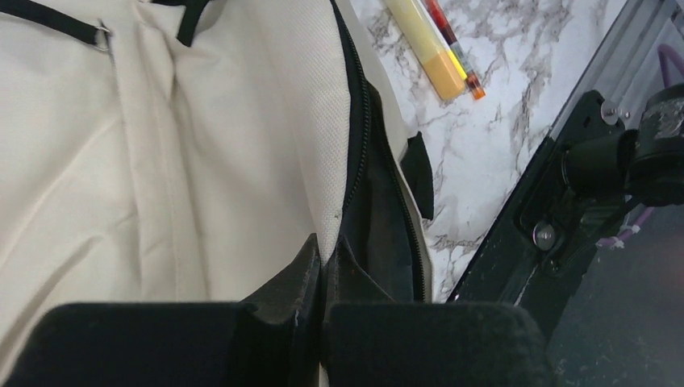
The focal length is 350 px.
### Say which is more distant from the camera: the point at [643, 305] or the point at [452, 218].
The point at [643, 305].

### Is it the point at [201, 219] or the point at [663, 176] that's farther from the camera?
The point at [663, 176].

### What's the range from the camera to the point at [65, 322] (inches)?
1.3 in.

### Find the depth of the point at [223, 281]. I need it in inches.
8.6 in.

